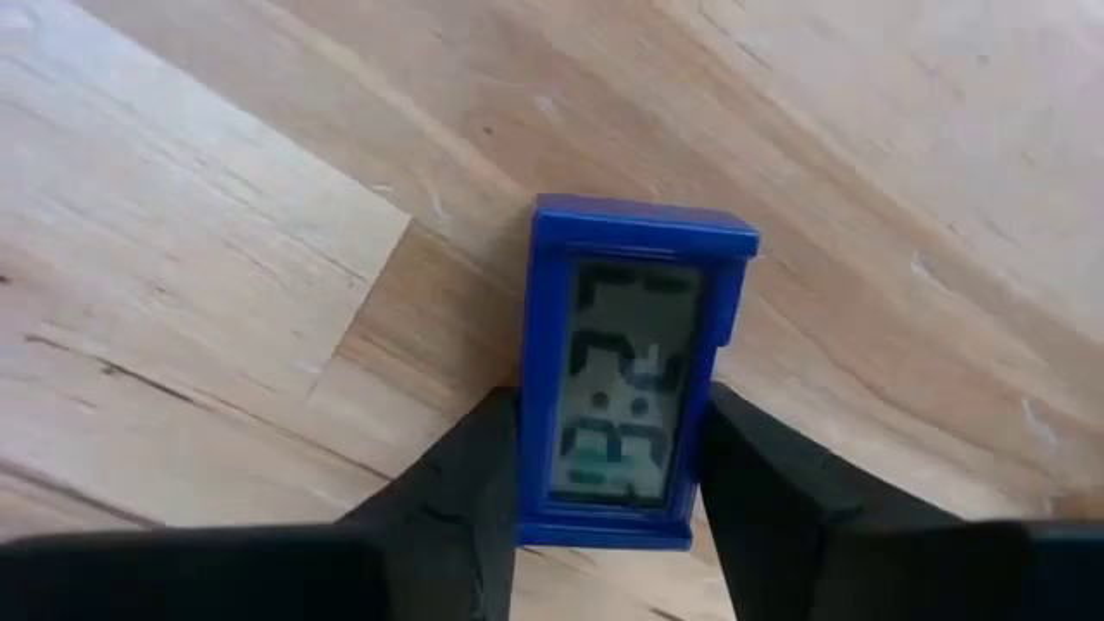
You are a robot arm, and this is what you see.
Input: Test: the dark display width greater than 40 mm? Return a boolean.
Output: false
Input: i need the depth for the dark display
[millimetres] Use a full sentence.
Output: The distance between the lens and the dark display is 95 mm.
